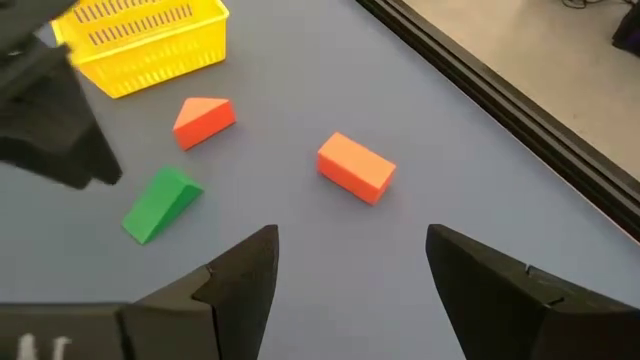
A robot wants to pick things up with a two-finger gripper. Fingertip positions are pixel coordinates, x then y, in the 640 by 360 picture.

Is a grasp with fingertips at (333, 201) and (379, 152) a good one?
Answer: Yes

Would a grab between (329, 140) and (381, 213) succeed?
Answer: Yes

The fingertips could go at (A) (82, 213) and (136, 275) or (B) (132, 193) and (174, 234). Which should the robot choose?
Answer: B

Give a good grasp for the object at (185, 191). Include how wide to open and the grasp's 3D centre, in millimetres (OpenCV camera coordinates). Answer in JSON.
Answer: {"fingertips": [[142, 188], [183, 221]], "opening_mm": 51, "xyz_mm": [-130, 18, 265]}

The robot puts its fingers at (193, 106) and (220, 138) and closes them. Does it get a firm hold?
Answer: Yes

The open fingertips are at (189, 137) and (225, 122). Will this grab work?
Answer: No

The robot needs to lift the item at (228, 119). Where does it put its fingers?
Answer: [[170, 150], [234, 106]]

